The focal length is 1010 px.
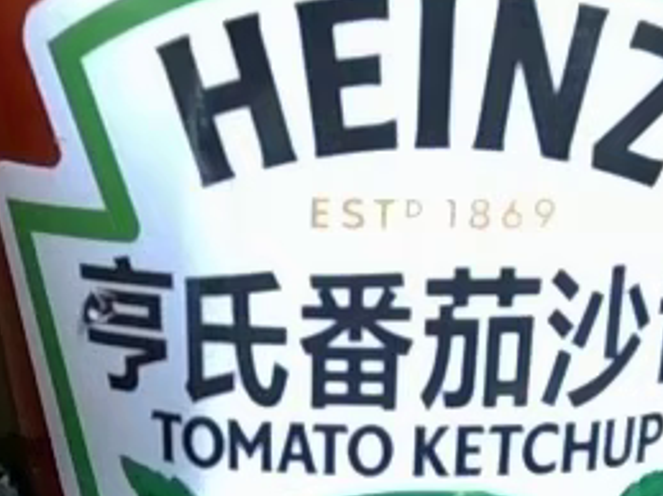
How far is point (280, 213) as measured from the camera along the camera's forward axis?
61 mm

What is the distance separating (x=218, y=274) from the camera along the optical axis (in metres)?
0.061

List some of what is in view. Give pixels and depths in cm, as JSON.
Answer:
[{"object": "glossy dark red ketchup container", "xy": [400, 382], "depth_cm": 6.3}]

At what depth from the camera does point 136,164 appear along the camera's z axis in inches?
2.40

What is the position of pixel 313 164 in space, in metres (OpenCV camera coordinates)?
(-0.001, -0.005, 0.060)

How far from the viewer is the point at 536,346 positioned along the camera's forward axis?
6.3 centimetres

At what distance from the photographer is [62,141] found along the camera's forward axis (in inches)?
2.44

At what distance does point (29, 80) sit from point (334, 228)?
2.1 cm

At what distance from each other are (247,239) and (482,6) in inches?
0.74

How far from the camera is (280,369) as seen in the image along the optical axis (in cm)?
6.2

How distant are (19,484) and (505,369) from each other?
3.8 cm

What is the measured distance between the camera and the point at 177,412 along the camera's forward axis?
0.208 ft

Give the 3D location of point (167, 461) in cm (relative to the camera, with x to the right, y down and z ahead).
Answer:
(-1.1, 1.4, 6.4)

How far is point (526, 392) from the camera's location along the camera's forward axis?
0.064 metres
